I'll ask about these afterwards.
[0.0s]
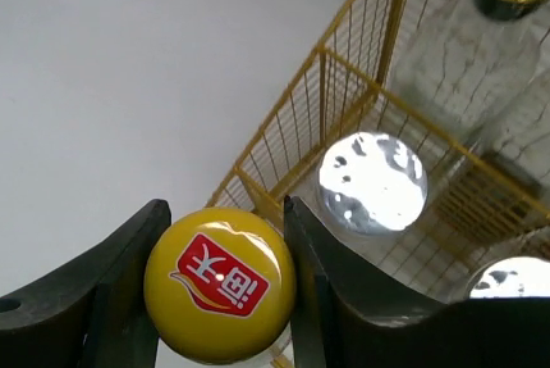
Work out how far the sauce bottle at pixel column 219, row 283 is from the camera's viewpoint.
4.0 inches
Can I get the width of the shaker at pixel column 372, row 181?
2.2 inches
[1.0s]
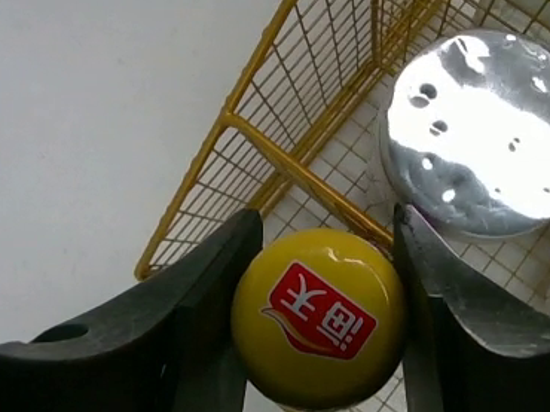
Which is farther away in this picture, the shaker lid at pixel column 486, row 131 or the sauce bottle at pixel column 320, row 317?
the shaker lid
